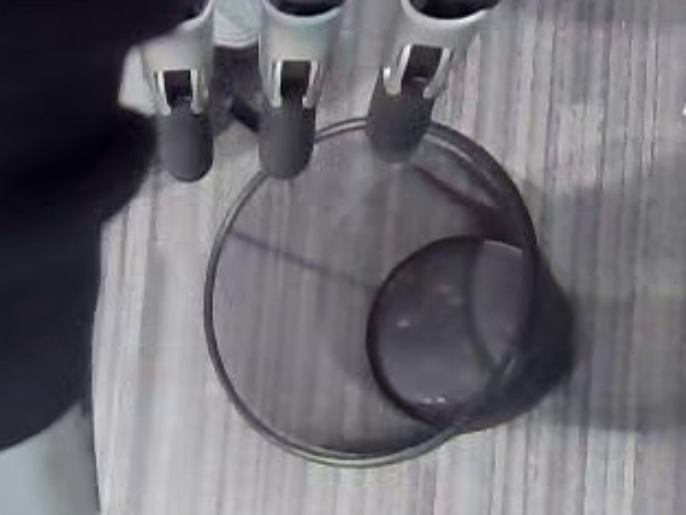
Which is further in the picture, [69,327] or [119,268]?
[119,268]

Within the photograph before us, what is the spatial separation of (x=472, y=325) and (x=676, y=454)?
17.9 cm

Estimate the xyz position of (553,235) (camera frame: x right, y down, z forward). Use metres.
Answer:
(0.182, -0.016, 0.662)

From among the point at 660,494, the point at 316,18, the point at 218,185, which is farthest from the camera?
the point at 218,185

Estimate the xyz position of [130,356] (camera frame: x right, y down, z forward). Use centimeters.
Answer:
(-27.7, 12.8, 83.3)

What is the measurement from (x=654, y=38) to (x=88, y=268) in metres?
0.701

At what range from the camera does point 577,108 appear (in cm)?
68.6

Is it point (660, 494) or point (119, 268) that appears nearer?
point (660, 494)

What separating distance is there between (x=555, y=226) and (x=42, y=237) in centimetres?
64.7

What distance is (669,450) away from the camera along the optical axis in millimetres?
582

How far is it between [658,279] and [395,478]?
0.281m

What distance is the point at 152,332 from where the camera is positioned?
2.716 feet

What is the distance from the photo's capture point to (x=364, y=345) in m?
0.641

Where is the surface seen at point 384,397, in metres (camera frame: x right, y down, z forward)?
(0.038, 0.130, 0.627)

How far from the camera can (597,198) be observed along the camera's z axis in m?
0.656

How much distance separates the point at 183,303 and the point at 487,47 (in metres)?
0.432

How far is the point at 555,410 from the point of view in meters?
0.619

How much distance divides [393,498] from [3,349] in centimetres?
64.2

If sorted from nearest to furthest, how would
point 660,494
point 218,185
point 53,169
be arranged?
point 53,169 < point 660,494 < point 218,185

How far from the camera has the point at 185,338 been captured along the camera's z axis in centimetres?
80.0

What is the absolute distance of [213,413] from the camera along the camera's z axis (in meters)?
0.755

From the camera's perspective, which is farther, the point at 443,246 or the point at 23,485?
the point at 443,246

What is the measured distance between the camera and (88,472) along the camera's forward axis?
0.232ft
